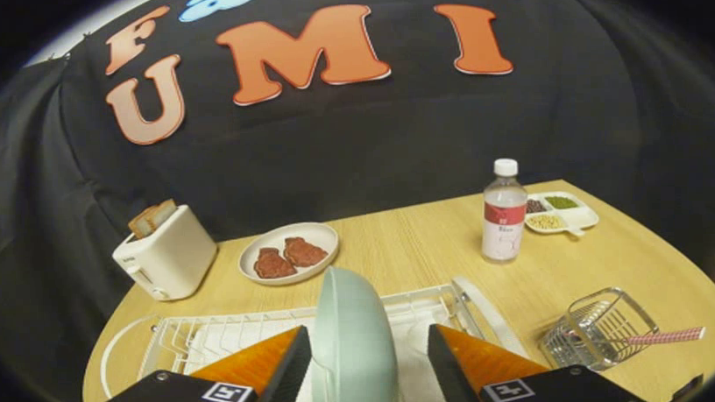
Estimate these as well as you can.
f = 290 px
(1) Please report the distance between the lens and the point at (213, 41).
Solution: 51.4 cm.
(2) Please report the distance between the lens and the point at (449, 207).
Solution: 60.9 cm.
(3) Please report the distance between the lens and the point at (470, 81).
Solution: 55.2 cm.
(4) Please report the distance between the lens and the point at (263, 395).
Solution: 6.9 cm.
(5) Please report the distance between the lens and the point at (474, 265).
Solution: 39.5 cm.
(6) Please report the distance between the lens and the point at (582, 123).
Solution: 56.0 cm.
